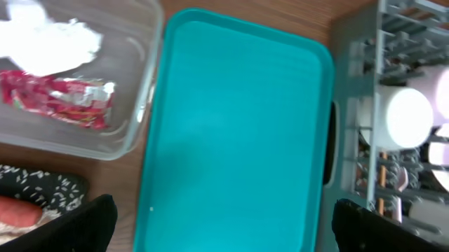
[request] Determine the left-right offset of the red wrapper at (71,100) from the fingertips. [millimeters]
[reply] Roughly 204 millimeters left.
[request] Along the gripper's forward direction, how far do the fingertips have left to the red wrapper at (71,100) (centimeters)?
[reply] That'd be 21.3 centimeters.
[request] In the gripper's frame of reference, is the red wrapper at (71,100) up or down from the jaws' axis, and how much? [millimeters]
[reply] The gripper should go 28 millimeters down.
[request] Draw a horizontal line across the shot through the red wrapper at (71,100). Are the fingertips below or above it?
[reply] The fingertips appear below the red wrapper at (71,100) in the shot.
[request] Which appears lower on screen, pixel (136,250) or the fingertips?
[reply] Pixel (136,250) is lower in the camera image.
